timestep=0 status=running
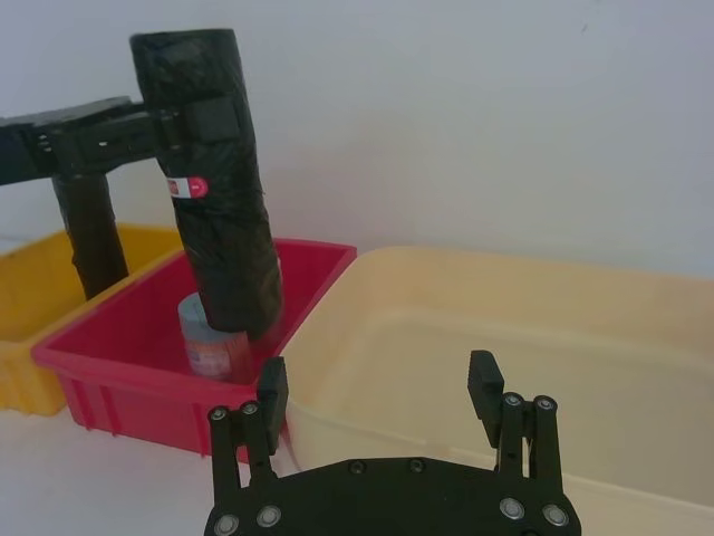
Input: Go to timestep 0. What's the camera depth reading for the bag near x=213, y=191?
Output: Roughly 22.8 cm.
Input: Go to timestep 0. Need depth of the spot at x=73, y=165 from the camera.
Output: Estimated at 18.9 cm.
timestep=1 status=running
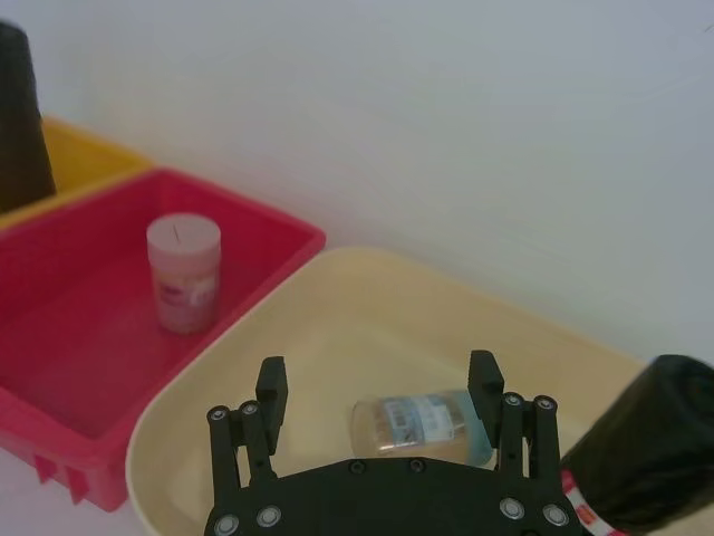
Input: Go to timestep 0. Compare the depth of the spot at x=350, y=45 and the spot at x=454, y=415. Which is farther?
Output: Looks like the spot at x=350, y=45.
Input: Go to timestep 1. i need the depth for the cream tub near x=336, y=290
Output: Roughly 33.4 cm from the viewpoint.
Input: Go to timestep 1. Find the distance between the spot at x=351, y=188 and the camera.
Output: About 39.3 cm.
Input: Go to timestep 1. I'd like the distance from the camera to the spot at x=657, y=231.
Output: I'd estimate 30.2 cm.
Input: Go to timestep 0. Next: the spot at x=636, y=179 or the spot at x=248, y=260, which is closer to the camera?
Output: The spot at x=248, y=260 is closer.
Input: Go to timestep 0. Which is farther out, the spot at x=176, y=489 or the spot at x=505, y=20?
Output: The farther one is the spot at x=505, y=20.
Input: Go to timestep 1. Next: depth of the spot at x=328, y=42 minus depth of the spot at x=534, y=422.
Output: The spot at x=328, y=42 is 19.9 cm farther back.
